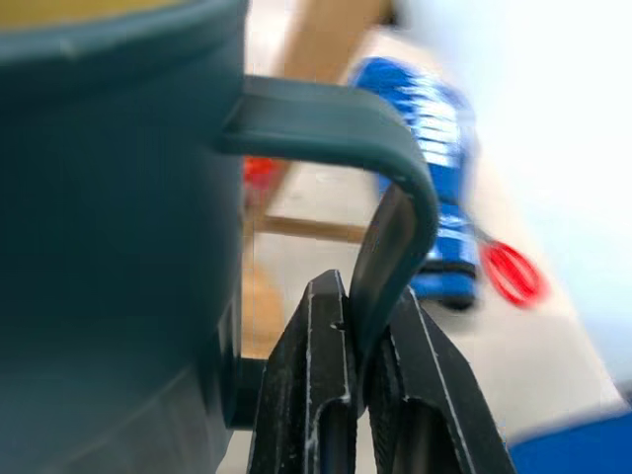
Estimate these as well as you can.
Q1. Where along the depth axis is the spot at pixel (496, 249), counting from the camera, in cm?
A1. Estimated at 39cm.

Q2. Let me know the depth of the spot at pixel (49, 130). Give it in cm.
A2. Roughly 4cm.

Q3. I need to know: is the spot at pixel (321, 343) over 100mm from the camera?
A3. no

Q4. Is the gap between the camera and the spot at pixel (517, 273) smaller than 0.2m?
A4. no

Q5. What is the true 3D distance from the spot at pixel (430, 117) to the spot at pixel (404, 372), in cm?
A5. Roughly 33cm in a straight line.

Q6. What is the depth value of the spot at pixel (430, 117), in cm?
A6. Roughly 35cm.

